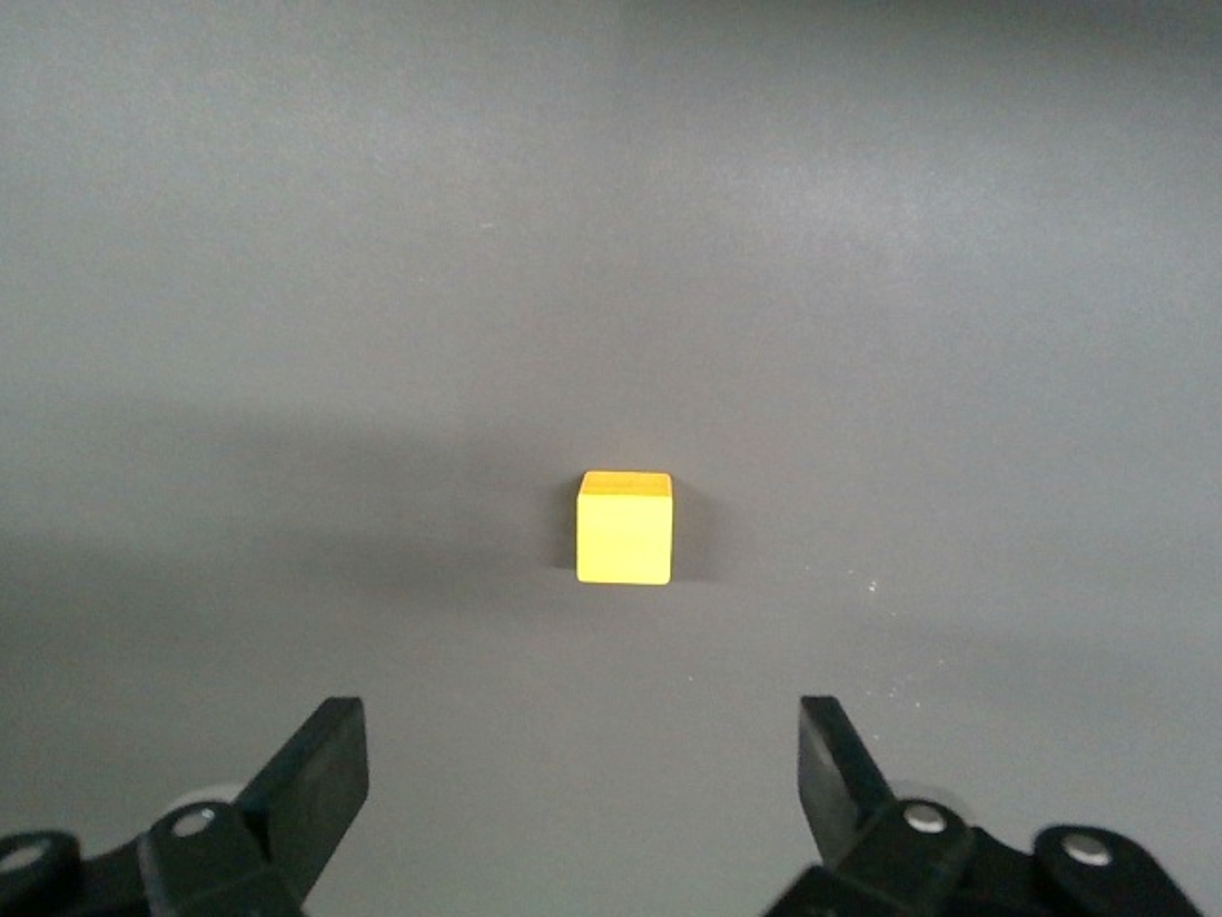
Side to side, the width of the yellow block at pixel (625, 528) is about 5.4 centimetres.
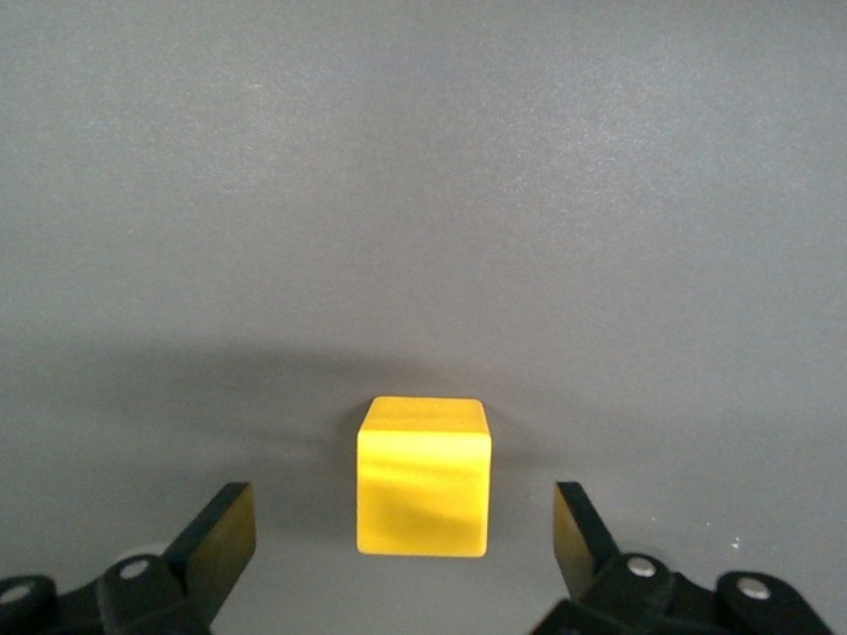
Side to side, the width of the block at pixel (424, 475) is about 5.0 centimetres.
